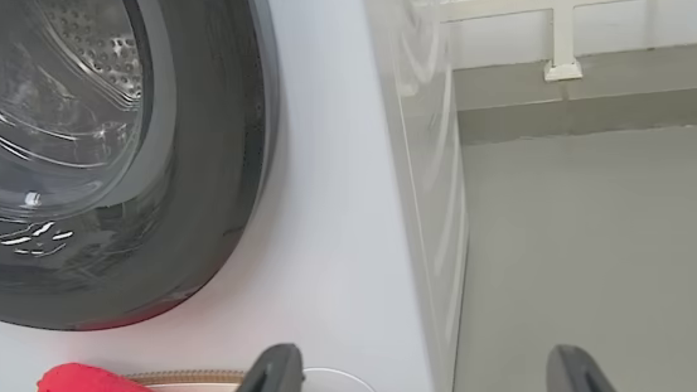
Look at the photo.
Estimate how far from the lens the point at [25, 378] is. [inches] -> 26.2
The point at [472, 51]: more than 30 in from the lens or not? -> Yes
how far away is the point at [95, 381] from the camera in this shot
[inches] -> 23.0
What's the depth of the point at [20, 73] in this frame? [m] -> 0.540
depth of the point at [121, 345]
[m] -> 0.609
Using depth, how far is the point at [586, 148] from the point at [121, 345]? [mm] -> 921
